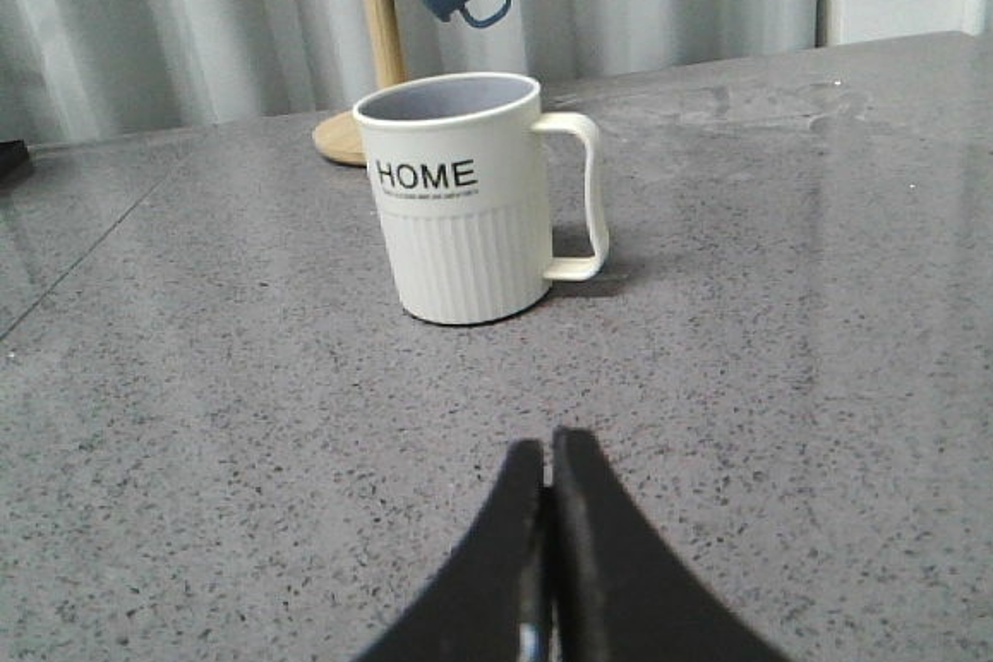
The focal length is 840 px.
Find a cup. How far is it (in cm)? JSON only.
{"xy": [458, 168], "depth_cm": 34.6}
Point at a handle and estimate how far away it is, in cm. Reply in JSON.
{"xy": [577, 126], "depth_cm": 35.6}
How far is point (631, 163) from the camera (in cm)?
56.0
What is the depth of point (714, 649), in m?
0.07
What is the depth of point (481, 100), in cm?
40.9
